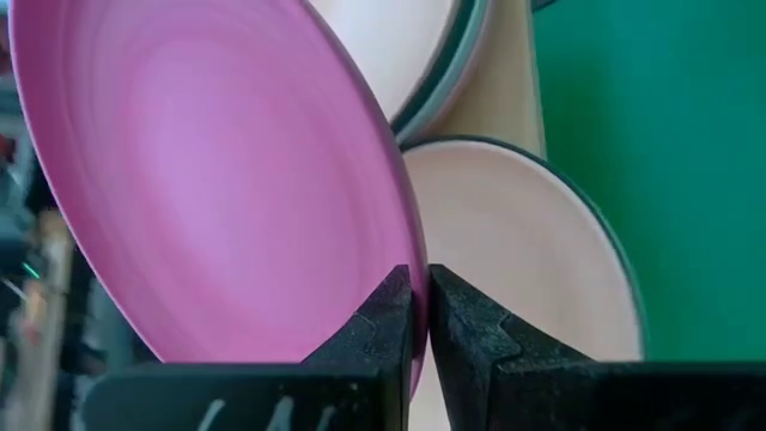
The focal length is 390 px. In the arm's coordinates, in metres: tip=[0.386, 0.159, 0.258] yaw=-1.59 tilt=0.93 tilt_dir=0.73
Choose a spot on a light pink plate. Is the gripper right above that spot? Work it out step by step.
Light pink plate: at (219, 153)
Spot straight below the gripper: (560, 303)
Gap right in the image ≈ -0.081 m
Gap up in the image ≈ 0.057 m
Image right, in the arm's axes = (cos(yaw), sin(yaw)) = (cos(-1.59), sin(-1.59)) = (-0.019, -1.000)
Image up, in the arm's axes = (-sin(yaw), cos(yaw)) = (1.000, -0.019)
Move = gap right × image right + gap up × image up = -0.081 × (-0.019, -1.000) + 0.057 × (1.000, -0.019) = (0.059, 0.080) m
Goal = tip + move = (0.386, 0.159) + (0.059, 0.080) = (0.445, 0.239) m
Length of the move = √(0.059² + 0.080²) = 0.099 m
Lined up (within 0.02 m)? 0.099 ≥ 0.02, so no
